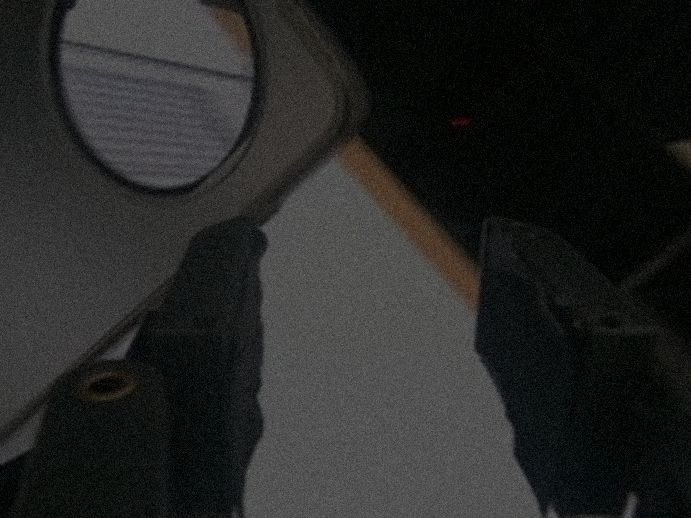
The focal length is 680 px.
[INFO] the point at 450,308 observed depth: 18.5 inches
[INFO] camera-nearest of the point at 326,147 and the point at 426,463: The point at 326,147
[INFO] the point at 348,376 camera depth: 13.9 inches
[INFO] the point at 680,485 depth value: 2.5 inches
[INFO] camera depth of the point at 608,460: 3.1 inches
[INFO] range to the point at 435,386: 15.5 inches
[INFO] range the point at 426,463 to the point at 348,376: 2.2 inches
